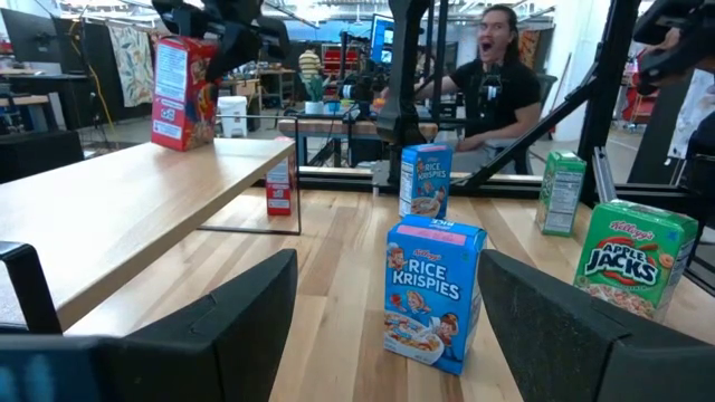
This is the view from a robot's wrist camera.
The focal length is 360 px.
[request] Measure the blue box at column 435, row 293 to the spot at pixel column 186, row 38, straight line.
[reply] 0.394 meters
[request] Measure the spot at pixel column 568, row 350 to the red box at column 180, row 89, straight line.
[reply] 0.457 meters
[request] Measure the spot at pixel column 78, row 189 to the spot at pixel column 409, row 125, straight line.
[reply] 0.538 meters
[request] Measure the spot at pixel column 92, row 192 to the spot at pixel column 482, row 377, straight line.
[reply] 0.364 meters
